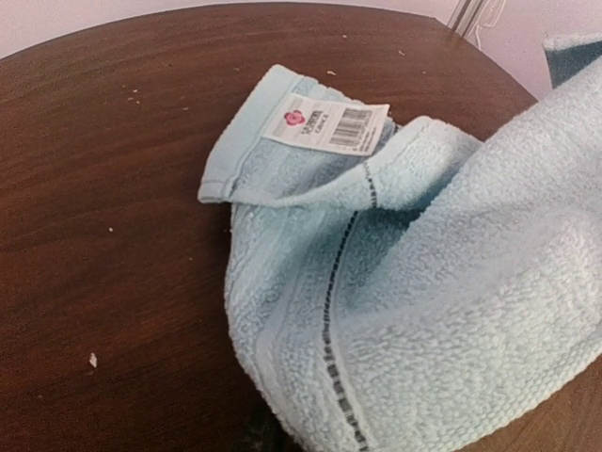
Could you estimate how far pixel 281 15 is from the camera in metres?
0.259

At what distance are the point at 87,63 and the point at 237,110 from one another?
13.2 centimetres

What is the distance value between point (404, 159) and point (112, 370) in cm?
12.9

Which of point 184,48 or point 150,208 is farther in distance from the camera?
point 184,48

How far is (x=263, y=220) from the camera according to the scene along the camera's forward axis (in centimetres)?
11.5

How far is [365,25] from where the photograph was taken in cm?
29.0

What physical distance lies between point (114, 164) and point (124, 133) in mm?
22

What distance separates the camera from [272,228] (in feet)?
0.376

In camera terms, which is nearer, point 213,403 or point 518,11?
point 213,403

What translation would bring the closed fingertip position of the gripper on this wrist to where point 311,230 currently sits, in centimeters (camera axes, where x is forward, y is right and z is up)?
(2.4, 0.0, 5.5)

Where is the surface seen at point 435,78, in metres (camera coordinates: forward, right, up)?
(0.254, 0.117, 0.146)

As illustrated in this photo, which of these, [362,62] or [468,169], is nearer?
[468,169]

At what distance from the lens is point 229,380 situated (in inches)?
3.73

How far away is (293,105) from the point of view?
0.443 ft

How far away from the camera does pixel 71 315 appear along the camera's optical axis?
0.090 metres

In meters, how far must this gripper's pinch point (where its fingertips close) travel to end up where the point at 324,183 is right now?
0.077

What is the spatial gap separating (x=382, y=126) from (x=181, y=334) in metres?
0.109

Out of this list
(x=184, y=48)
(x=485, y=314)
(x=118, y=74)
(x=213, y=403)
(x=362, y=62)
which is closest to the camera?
(x=485, y=314)

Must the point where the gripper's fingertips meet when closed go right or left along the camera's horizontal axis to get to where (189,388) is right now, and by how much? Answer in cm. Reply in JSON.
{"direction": "left", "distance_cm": 4.0}

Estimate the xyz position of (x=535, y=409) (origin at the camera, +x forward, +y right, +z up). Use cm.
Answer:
(10.9, 10.8, -8.3)

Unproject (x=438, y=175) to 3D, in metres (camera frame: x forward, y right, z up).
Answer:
(0.118, 0.052, 0.024)

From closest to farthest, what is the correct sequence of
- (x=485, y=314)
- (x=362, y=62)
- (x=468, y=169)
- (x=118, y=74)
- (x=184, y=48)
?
(x=485, y=314)
(x=468, y=169)
(x=118, y=74)
(x=184, y=48)
(x=362, y=62)

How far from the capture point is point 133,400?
0.271 ft

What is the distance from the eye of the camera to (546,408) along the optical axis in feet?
0.359

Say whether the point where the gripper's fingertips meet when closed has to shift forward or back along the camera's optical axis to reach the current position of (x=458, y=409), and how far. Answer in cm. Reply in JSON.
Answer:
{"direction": "back", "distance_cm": 3.4}

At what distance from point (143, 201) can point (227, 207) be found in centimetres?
3.7

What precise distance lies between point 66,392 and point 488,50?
2.085 ft
